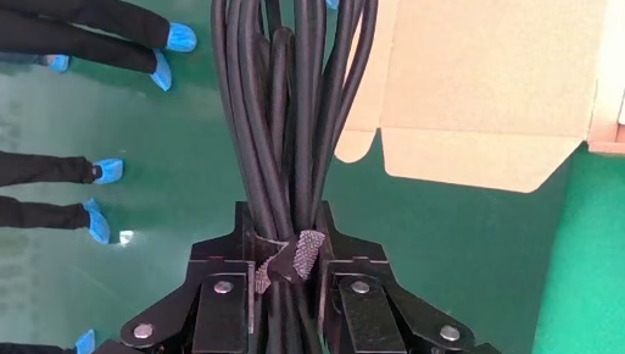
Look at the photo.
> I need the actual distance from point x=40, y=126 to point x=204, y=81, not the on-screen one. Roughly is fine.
164 cm
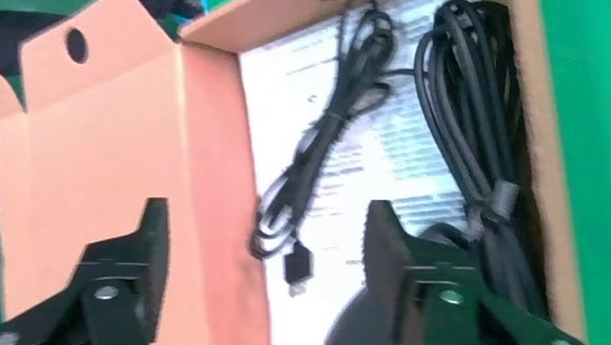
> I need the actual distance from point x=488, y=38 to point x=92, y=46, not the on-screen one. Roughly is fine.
24 cm
